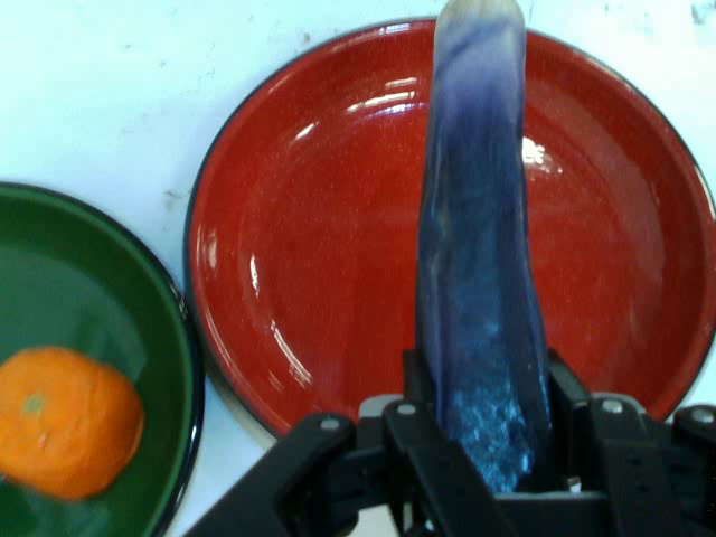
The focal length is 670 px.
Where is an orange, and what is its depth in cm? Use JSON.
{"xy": [71, 411], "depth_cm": 27.5}
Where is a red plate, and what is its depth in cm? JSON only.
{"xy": [302, 226], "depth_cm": 34.6}
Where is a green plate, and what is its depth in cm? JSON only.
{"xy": [83, 288], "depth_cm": 33.3}
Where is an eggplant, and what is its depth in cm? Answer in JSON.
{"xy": [478, 318], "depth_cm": 16.4}
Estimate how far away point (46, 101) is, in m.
0.377
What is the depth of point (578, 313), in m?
0.329
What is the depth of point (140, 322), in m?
0.323
